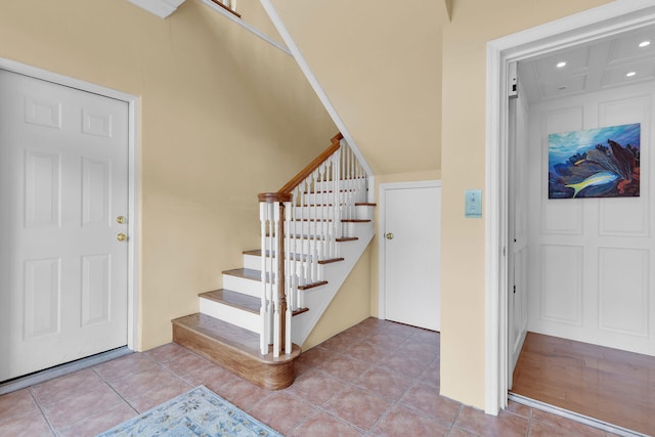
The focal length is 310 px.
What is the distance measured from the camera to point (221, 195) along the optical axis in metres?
3.07

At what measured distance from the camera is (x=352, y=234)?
3158mm

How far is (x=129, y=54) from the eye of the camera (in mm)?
2426

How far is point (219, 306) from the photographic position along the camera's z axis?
8.82 ft

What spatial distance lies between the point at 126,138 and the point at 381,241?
255 cm

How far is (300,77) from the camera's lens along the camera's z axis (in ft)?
13.0

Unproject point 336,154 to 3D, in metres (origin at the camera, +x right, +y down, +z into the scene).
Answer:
(0.09, -0.64, 3.09)

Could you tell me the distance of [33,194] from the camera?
2.07 metres

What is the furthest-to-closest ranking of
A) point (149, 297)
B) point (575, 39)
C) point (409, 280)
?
point (409, 280), point (149, 297), point (575, 39)

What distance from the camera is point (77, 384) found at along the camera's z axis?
2.01 m

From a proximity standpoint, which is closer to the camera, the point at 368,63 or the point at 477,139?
the point at 477,139

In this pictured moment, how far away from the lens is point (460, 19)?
1.83 metres

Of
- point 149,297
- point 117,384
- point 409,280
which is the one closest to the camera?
point 117,384

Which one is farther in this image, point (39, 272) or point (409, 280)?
point (409, 280)

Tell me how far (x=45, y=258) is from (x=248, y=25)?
2.85 meters

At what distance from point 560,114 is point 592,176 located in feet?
2.11

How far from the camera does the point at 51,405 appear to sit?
1797 millimetres

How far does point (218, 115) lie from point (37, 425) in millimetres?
2559

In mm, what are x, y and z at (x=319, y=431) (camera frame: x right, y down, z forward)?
(-40, 1101, 1606)

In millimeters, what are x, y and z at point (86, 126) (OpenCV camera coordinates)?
(-1775, -678, 2287)

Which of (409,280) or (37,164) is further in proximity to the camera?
(409,280)

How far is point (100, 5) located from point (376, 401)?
3326 mm

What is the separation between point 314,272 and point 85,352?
181 cm
